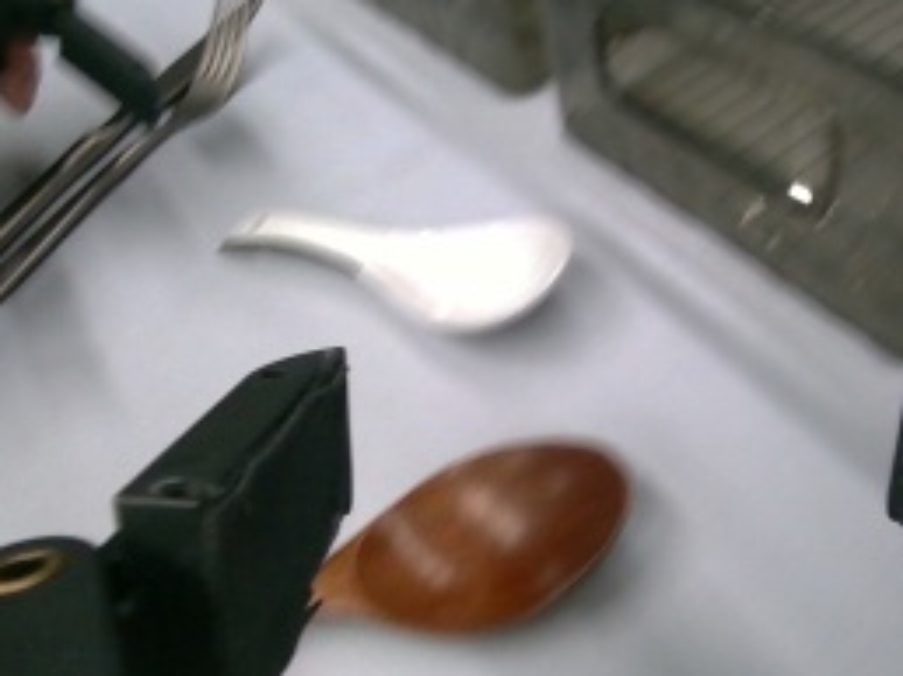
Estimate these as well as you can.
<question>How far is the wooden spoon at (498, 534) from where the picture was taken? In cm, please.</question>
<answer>About 16.7 cm.</answer>
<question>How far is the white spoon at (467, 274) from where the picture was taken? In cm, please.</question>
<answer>About 21.8 cm.</answer>
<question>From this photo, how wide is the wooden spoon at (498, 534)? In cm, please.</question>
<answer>About 3.9 cm.</answer>
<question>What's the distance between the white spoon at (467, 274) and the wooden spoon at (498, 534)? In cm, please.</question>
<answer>About 8.0 cm.</answer>
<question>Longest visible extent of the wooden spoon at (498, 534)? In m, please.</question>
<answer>About 0.068 m.</answer>
